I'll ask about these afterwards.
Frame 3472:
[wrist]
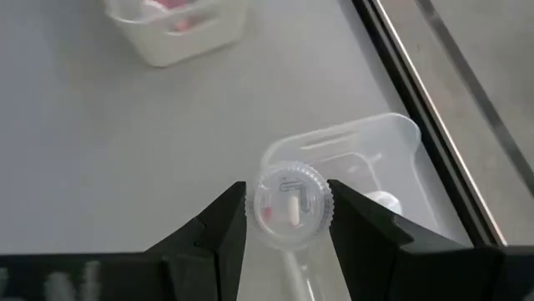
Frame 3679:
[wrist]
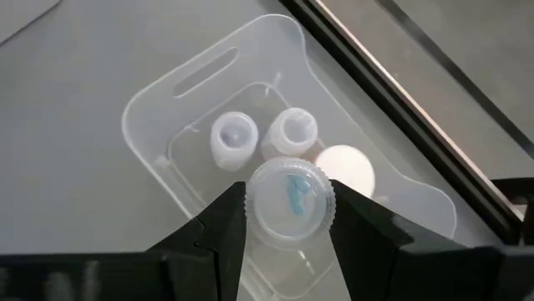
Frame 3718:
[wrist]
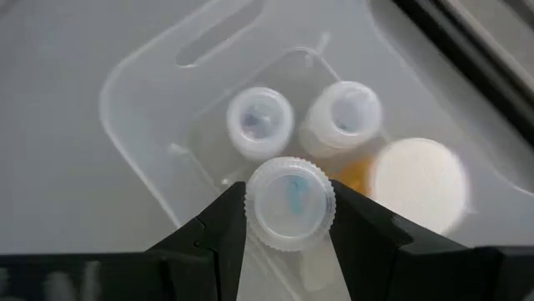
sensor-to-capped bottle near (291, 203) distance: 92 mm
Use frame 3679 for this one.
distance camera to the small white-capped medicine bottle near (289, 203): 93 mm
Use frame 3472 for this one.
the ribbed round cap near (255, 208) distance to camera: 94 mm
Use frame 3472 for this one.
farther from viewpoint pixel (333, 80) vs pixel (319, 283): pixel (333, 80)
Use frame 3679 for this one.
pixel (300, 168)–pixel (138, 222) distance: 177 mm
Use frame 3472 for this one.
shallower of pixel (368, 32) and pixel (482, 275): pixel (482, 275)
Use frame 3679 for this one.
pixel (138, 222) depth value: 218 mm
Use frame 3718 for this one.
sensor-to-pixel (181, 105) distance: 194 mm
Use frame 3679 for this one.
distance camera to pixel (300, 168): 95 mm
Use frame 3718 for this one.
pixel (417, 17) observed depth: 198 mm
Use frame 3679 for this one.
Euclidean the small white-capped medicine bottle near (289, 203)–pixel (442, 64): 1407 mm
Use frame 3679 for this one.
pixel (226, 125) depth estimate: 183 mm
